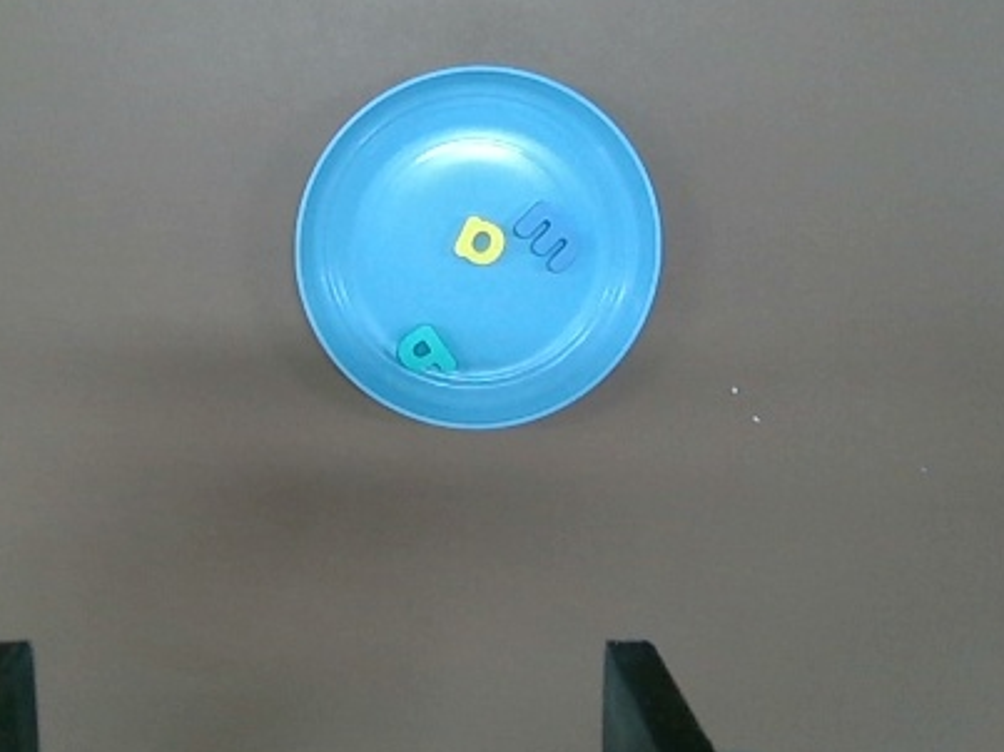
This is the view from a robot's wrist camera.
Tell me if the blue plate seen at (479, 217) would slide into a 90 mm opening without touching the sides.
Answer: no
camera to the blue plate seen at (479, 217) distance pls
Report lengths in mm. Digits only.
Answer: 536
